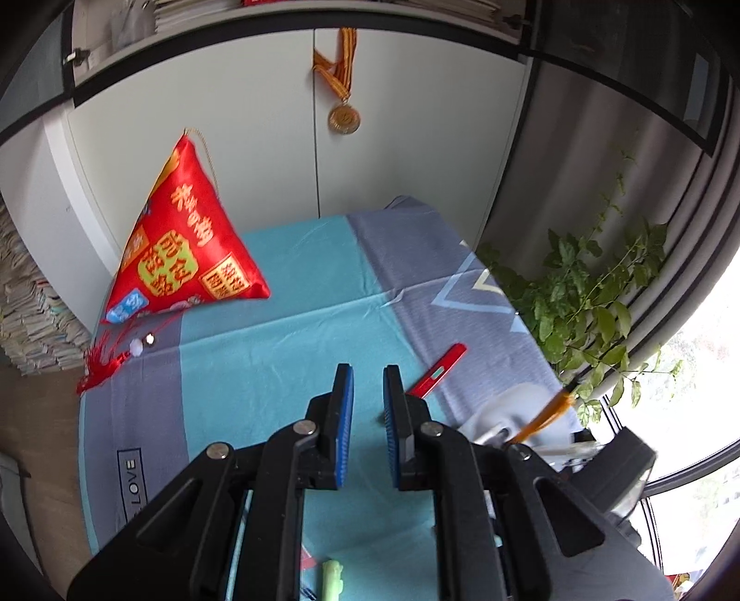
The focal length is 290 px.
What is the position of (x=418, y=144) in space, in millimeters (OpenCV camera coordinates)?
(107, -363, 573)

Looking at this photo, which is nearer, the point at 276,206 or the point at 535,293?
the point at 535,293

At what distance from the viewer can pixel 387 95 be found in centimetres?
46.1

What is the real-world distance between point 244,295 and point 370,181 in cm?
43.8

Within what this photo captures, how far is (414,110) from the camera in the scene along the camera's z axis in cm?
50.2

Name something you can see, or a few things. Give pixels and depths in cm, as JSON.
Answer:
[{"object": "red pen", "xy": [440, 370], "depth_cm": 27.1}]

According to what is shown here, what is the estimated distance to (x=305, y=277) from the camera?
343 millimetres

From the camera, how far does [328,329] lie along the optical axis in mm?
299

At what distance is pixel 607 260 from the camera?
0.455 meters

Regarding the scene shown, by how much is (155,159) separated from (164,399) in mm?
456

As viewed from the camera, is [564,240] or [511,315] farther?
[564,240]

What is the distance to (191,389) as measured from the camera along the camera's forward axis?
0.240 metres

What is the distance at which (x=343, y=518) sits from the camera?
0.183 meters

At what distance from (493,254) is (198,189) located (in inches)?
23.69

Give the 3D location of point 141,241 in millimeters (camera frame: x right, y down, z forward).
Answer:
(-228, -60, 208)

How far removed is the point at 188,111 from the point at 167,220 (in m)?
0.324

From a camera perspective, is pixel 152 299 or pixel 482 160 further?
pixel 482 160

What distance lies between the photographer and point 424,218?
439 mm
